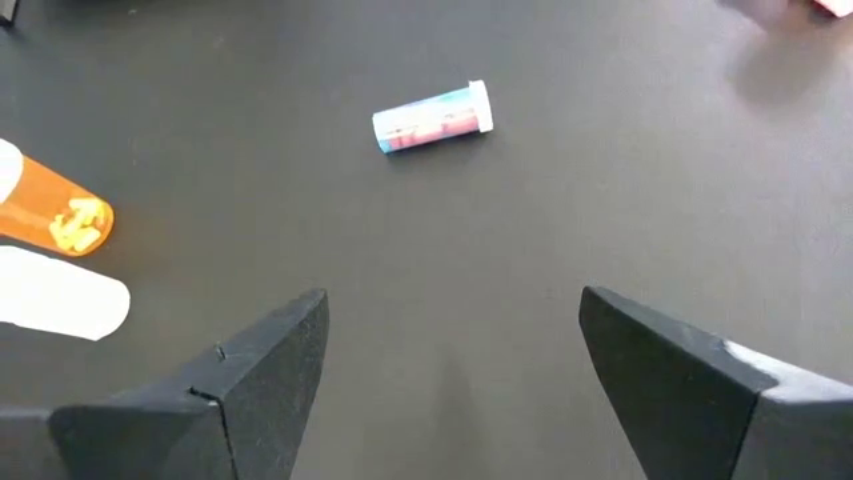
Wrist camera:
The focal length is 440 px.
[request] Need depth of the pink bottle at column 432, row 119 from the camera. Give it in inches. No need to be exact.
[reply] Close to 9 in.
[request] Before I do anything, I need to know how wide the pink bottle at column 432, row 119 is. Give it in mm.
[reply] Around 24 mm across.
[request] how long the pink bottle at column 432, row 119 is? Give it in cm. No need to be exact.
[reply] Maybe 6 cm.
